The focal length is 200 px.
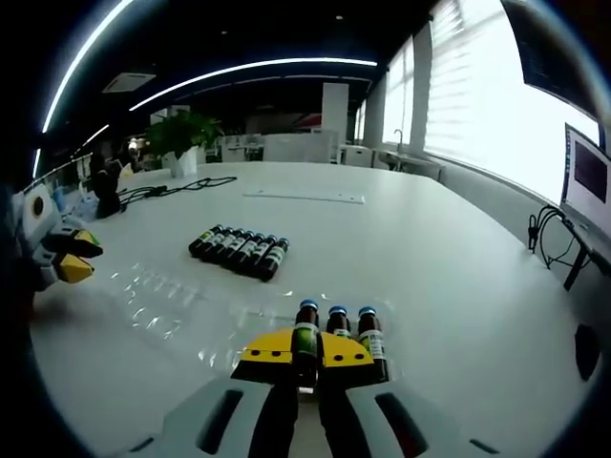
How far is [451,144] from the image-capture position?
1398 millimetres

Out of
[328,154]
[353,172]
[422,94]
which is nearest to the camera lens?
[353,172]

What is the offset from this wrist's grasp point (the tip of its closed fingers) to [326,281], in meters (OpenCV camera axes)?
(0.003, -0.005, 0.085)

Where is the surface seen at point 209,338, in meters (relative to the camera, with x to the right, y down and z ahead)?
(-0.087, 0.087, 0.138)

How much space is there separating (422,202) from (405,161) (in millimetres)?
1196

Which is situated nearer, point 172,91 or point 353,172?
point 353,172

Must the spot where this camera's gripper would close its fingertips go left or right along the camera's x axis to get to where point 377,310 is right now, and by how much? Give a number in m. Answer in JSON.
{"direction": "right", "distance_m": 0.049}

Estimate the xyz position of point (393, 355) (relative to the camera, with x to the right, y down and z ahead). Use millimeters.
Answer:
(64, 96, 131)

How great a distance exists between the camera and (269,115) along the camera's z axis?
4.883 meters

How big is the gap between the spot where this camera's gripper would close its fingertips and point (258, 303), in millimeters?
83

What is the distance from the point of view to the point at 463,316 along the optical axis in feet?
0.517

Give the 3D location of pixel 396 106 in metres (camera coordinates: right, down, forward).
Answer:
(1.424, -2.215, 2.739)

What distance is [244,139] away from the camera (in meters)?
4.180

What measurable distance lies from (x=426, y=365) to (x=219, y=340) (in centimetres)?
17.0

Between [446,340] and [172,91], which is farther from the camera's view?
[172,91]

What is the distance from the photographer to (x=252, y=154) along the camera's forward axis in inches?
161.85

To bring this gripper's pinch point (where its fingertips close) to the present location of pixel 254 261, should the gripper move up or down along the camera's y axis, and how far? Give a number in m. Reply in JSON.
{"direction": "up", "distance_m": 0.026}

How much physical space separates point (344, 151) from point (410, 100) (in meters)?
1.316

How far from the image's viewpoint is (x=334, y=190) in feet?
1.759

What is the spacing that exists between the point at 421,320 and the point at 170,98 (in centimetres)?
678.0

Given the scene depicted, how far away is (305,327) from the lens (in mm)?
112

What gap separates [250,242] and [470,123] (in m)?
1.826

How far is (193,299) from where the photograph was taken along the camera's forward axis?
0.174m

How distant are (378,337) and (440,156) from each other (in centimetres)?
202.4

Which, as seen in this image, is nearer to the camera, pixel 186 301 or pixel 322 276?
pixel 186 301

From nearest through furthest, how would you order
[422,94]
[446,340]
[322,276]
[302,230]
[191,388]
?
[191,388] → [446,340] → [322,276] → [302,230] → [422,94]

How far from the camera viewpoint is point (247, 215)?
369 mm
